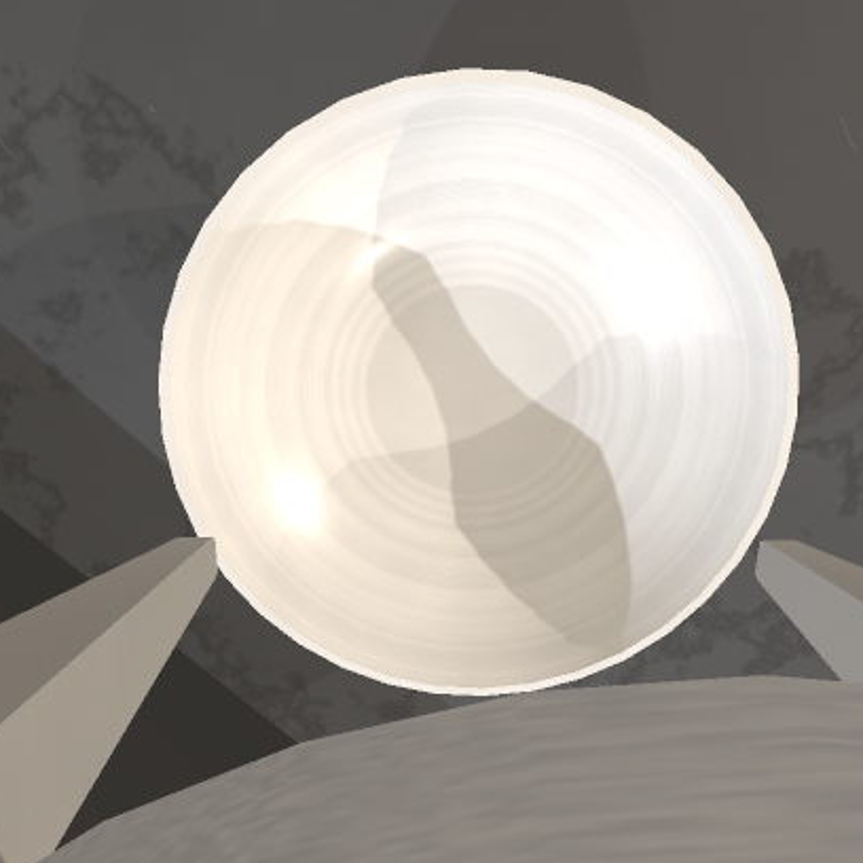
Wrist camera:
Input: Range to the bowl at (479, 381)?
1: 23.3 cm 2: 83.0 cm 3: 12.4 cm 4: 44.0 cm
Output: 1: 23.3 cm
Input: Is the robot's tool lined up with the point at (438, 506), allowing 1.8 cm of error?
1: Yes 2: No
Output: 2: No
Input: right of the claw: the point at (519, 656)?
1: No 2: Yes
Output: 2: Yes
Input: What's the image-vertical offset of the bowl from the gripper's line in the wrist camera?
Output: up: 1.5 cm
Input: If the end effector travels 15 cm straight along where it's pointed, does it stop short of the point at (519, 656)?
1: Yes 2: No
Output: 2: No
